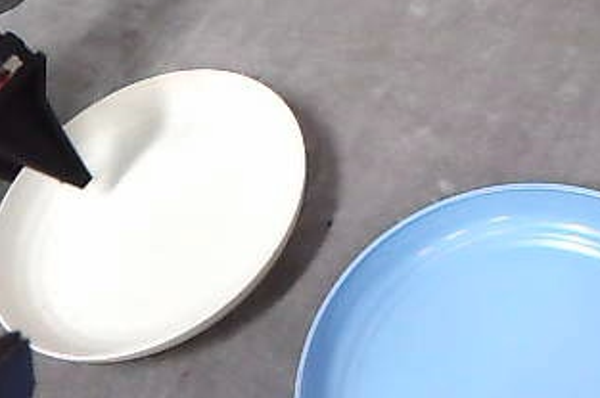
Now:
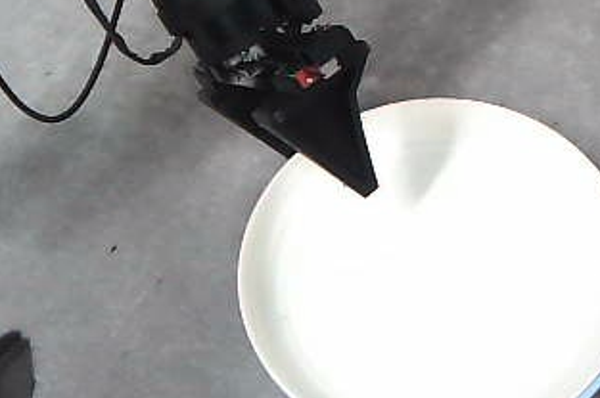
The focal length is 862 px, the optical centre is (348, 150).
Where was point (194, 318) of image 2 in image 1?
out of view
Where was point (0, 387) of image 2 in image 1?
on the gripper
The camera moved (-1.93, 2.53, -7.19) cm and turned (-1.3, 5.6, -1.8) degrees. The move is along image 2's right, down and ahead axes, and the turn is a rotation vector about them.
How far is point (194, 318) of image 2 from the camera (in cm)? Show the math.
Match in image 1: out of view, so can't triangulate
Depth ≈ 48.8 cm
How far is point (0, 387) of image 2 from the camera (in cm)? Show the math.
Match in image 1: it moves with the camera, so can't triangulate
Depth ≈ 11.3 cm
